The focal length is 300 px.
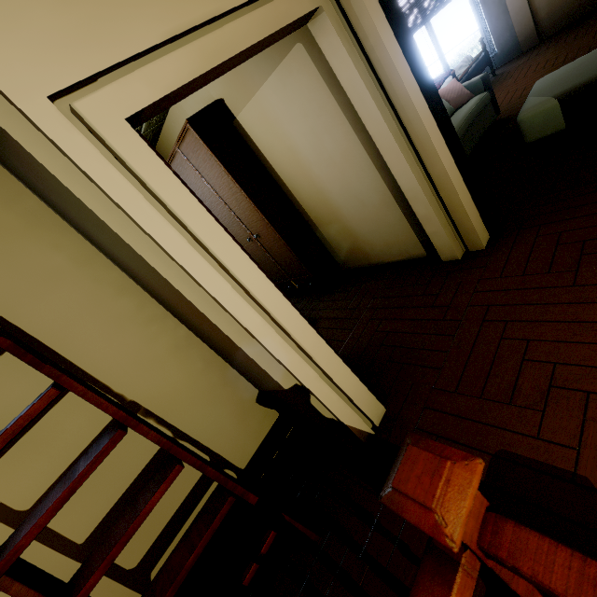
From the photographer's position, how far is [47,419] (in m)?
1.59

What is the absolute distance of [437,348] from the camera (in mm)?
2102

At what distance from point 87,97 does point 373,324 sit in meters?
2.43

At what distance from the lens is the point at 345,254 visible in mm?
3721

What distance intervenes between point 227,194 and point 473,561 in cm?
357

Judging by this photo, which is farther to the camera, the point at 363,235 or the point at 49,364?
the point at 363,235

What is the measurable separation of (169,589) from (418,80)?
3322 millimetres

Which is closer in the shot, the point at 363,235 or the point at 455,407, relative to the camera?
the point at 455,407

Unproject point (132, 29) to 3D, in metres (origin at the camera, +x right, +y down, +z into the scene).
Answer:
(-0.68, -1.11, 1.23)

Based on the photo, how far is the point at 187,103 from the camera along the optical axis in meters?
3.35

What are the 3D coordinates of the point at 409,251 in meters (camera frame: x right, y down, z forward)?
(1.15, -0.49, 3.09)

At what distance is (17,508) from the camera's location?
151cm

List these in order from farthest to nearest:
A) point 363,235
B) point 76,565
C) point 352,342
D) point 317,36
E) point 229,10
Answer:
1. point 363,235
2. point 352,342
3. point 317,36
4. point 76,565
5. point 229,10

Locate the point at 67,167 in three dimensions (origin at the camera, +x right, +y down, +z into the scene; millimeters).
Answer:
(-866, -492, 1120)

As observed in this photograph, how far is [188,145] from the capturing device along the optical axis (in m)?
3.21

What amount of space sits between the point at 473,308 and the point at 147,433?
85.4 inches

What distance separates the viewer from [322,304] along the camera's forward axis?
3697 mm

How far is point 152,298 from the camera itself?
191 cm

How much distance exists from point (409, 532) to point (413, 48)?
121 inches

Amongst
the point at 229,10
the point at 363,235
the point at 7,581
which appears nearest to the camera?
the point at 7,581

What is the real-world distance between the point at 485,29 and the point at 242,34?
7579mm

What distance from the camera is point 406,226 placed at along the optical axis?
2.88 m
